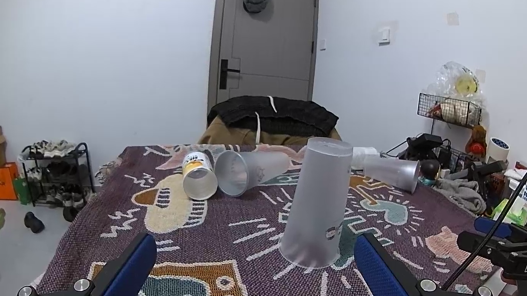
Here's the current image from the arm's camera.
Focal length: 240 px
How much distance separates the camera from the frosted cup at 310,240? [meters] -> Roughly 0.268 meters.
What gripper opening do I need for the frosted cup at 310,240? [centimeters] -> Looks like 6.3 centimeters.
